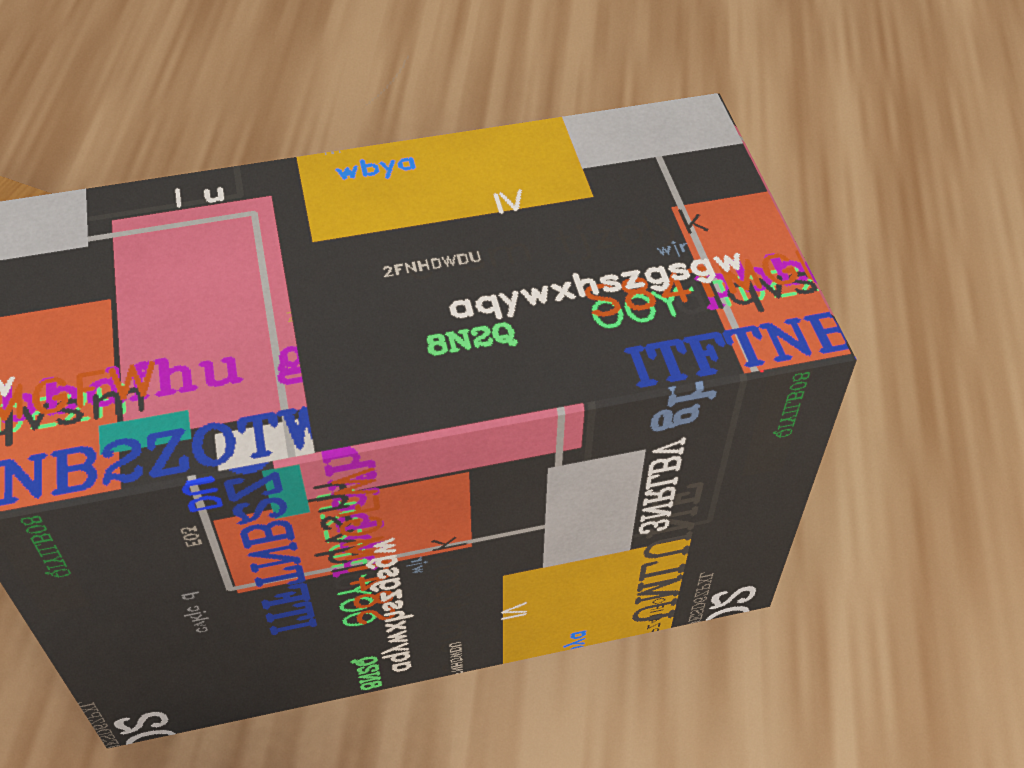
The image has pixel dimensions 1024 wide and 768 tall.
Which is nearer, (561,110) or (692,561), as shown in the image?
(692,561)

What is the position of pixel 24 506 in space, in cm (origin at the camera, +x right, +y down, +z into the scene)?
(-6.7, 1.7, 17.4)

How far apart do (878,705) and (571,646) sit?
0.060 m

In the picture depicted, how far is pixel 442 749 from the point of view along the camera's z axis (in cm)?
23.6

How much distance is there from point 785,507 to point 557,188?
0.225ft

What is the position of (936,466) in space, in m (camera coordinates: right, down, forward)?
(0.092, 0.018, 0.276)

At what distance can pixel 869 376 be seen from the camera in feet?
0.954

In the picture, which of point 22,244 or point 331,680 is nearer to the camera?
point 22,244

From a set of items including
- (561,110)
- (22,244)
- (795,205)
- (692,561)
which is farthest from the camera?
(561,110)

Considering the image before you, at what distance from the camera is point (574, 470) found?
19.7 centimetres

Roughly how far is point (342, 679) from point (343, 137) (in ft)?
0.528

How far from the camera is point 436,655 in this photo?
0.236 metres

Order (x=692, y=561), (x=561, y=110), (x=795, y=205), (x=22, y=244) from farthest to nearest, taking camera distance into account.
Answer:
(x=561, y=110) > (x=795, y=205) > (x=692, y=561) > (x=22, y=244)

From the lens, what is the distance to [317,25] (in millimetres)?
370

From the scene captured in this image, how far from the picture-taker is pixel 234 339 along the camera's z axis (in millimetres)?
192

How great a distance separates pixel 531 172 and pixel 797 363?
57 mm

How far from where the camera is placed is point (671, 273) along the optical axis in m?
0.201

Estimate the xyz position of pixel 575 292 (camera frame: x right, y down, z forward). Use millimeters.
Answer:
(10, -14, 198)

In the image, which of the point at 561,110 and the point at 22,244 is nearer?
the point at 22,244

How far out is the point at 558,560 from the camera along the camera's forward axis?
21.8 centimetres

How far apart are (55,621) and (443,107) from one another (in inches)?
7.71

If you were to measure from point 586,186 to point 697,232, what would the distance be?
0.021 m

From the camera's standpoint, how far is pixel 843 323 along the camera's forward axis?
0.986 feet
